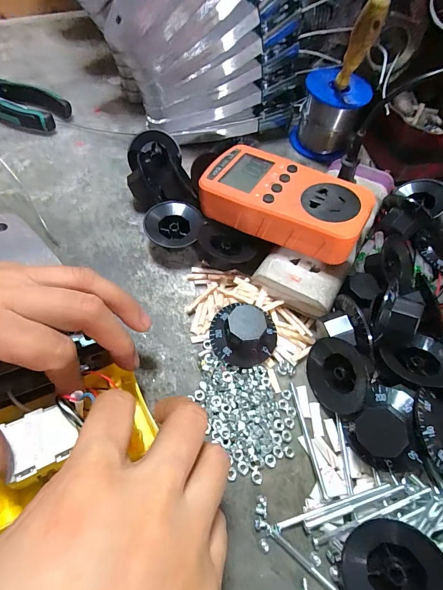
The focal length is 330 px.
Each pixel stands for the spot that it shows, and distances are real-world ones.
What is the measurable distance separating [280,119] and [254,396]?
30.5 cm

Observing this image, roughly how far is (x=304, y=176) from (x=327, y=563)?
253 millimetres

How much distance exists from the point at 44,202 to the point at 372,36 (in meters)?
0.303

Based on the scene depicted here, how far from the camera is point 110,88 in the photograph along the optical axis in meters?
0.389

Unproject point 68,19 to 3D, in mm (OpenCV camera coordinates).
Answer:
(-212, -382, 452)

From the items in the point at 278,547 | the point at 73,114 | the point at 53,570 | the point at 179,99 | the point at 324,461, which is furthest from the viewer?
the point at 73,114

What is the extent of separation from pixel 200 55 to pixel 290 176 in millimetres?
143

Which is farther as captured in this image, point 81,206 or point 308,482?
point 81,206

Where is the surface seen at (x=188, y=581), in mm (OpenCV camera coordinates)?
(-11, 96, 109)

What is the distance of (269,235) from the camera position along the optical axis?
0.253 metres

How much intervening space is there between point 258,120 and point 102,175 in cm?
17.3

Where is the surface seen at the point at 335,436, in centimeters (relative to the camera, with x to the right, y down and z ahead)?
(7.5, 9.3, 21.5)

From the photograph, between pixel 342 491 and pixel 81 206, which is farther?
pixel 81 206

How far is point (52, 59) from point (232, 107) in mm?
257

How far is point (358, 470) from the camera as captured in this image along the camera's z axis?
0.672 ft

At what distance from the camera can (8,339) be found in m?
0.148

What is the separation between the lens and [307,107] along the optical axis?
0.351 metres

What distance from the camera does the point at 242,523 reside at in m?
0.188

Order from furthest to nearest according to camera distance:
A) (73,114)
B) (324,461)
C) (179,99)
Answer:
(73,114)
(179,99)
(324,461)

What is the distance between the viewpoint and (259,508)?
0.627 ft

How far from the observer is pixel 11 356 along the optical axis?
151 millimetres

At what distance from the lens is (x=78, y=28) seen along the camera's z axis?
1.460ft

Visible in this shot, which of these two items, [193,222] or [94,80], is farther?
[94,80]
